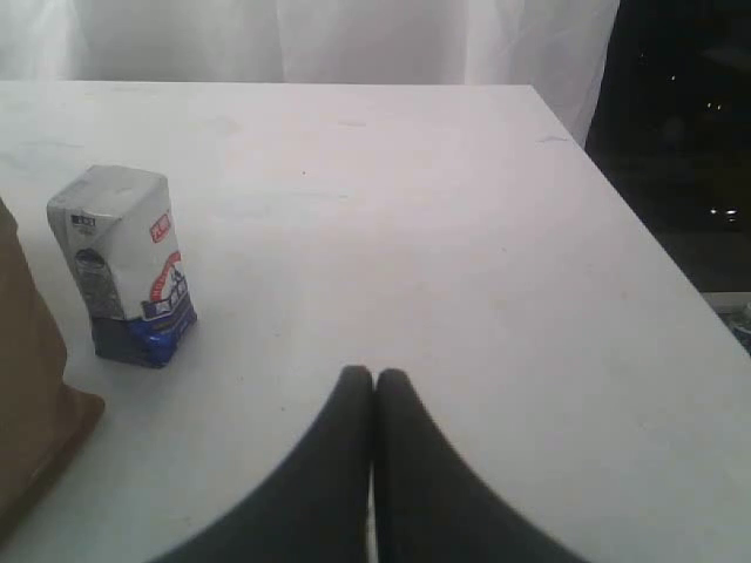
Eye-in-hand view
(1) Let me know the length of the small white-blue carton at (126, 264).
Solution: Looks like 4.5in.
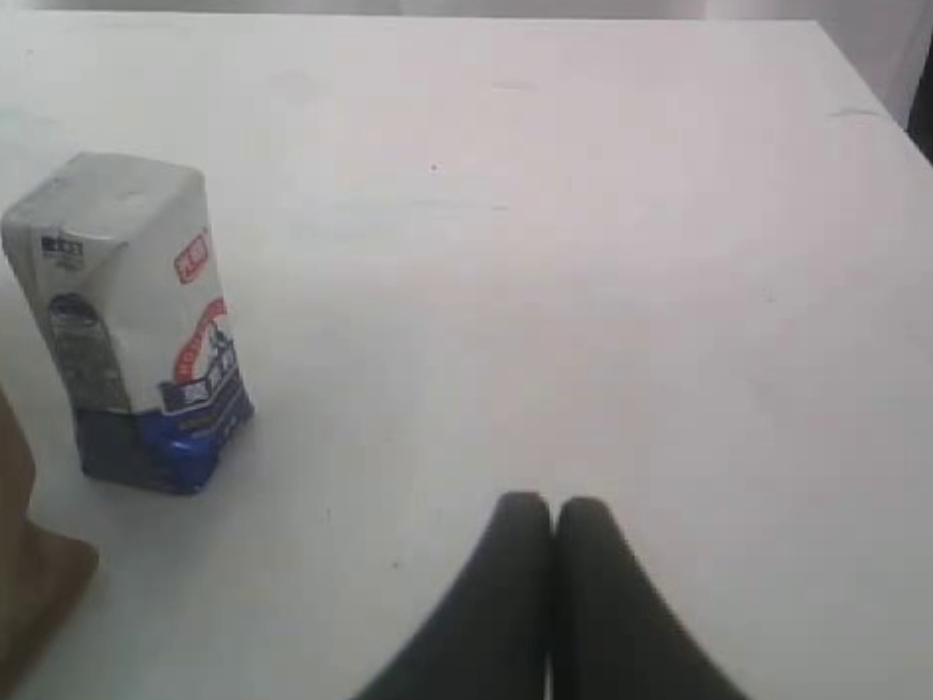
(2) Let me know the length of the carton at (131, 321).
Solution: Looks like 4.6in.
